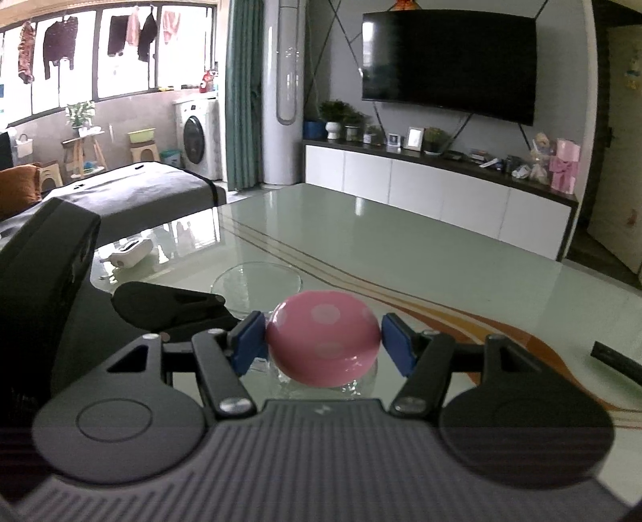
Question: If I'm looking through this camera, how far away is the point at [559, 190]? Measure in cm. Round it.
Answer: It's 131cm away.

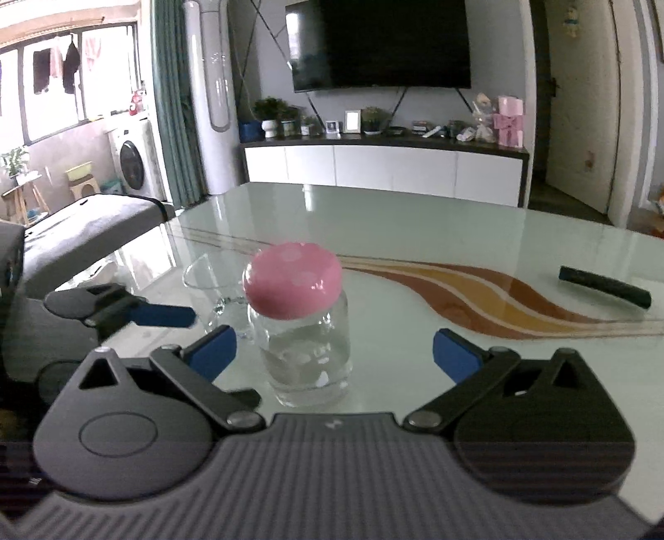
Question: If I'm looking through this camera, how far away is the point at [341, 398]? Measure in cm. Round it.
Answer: It's 26cm away.

